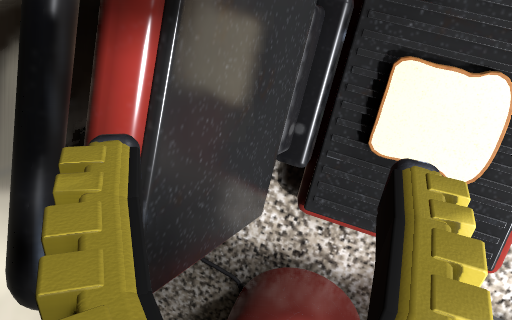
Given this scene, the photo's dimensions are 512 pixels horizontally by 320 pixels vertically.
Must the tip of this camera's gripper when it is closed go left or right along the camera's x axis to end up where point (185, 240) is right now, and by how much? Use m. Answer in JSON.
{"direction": "left", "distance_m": 0.053}

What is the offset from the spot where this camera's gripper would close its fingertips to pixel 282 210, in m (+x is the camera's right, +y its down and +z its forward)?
(0.031, 0.051, 0.465)

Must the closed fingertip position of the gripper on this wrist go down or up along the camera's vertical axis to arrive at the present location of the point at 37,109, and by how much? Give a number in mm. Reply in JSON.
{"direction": "up", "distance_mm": 33}

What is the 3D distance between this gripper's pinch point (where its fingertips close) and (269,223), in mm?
480

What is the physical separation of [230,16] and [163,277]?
18.2cm

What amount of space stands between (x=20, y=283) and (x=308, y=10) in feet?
0.986

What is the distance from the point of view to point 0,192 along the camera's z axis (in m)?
0.321

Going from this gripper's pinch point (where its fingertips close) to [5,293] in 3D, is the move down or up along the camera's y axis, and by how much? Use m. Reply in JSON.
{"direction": "down", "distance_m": 0.092}

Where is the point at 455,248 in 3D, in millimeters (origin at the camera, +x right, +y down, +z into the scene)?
(43, 19, 100)

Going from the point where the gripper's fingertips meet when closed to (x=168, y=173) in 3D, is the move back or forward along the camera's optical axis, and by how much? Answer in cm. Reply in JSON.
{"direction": "forward", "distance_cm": 16.4}

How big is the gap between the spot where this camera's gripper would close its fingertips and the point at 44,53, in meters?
0.123

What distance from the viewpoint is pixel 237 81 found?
0.326 meters

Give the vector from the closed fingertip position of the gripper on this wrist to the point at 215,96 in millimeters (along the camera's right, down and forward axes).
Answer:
(-29, -54, 183)

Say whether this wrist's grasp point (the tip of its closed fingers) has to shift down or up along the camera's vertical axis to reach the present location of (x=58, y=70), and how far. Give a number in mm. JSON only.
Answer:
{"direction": "up", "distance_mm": 49}

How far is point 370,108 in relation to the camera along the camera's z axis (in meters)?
0.468

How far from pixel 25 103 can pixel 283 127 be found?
0.278 meters

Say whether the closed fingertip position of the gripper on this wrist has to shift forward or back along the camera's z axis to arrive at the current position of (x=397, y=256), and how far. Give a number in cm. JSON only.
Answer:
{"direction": "back", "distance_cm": 2.3}

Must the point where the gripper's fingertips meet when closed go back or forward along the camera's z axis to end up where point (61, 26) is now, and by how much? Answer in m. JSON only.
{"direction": "forward", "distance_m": 0.066}

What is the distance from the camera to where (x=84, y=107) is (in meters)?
0.383

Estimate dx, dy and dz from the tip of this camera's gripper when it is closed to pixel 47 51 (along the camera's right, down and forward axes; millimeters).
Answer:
(-86, -56, 67)
